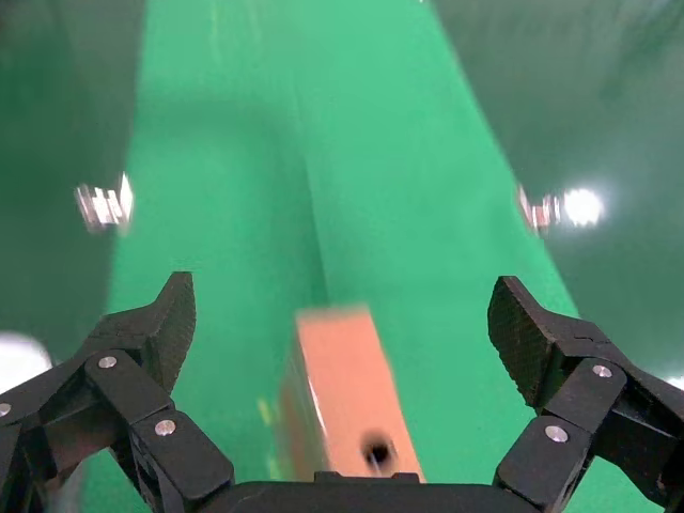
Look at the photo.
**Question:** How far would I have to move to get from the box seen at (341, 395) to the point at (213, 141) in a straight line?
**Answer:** I'd say 54 centimetres.

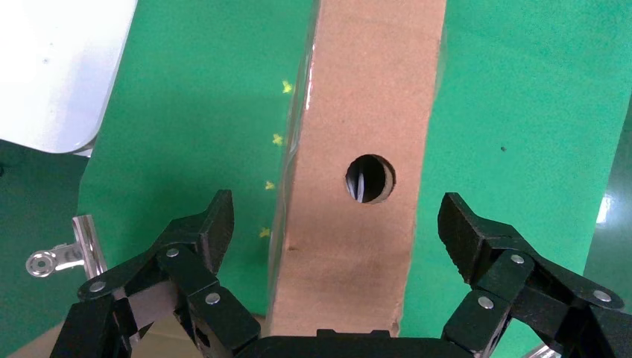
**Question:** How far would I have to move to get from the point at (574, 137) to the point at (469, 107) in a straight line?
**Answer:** I'd say 14 centimetres.

